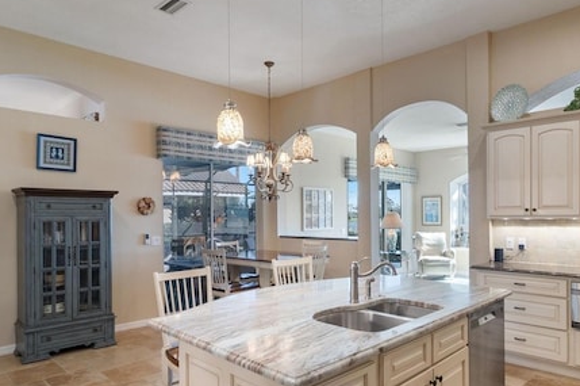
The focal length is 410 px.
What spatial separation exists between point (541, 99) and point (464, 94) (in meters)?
0.75

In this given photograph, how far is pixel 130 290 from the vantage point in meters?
5.09

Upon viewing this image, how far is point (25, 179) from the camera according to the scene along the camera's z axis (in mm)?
4444

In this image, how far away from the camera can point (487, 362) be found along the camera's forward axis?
7.74ft

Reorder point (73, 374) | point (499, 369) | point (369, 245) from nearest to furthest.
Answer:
point (499, 369) → point (73, 374) → point (369, 245)

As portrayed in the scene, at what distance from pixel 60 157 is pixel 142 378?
8.65ft

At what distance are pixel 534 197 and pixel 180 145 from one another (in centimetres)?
419

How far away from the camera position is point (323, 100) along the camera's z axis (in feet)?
19.9

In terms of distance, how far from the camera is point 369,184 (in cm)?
540

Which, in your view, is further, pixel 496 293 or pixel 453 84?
pixel 453 84

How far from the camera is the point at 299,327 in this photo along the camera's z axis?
1819 mm

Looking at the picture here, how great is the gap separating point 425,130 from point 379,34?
14.0 feet

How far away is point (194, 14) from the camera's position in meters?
4.05

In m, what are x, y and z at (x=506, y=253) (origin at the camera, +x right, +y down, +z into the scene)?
(2.27, 0.64, 4.15)

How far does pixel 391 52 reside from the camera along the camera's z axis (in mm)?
4919

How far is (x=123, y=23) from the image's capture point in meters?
4.28

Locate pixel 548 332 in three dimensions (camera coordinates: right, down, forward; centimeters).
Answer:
(227, 123, 341)

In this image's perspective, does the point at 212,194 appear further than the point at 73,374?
Yes

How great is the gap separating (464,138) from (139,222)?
7.27 meters

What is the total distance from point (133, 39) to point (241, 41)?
46.3 inches

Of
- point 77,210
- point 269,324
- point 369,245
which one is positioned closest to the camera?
point 269,324

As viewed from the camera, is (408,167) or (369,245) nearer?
(369,245)

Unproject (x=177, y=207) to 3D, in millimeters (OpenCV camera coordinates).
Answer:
(-1595, 228, 5873)
